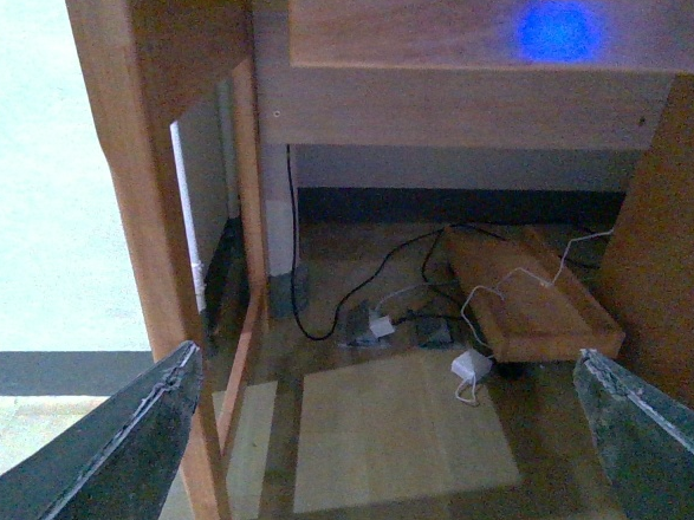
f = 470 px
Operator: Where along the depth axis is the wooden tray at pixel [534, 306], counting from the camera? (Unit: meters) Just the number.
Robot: 1.023
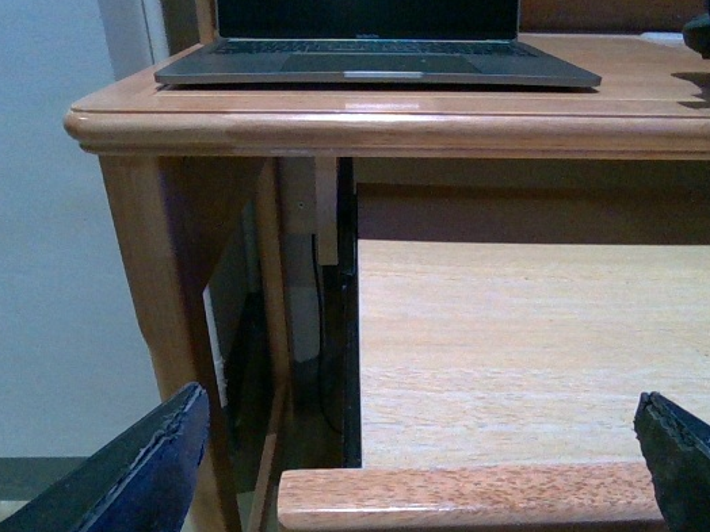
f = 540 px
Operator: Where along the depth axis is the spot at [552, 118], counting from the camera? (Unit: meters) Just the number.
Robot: 0.296
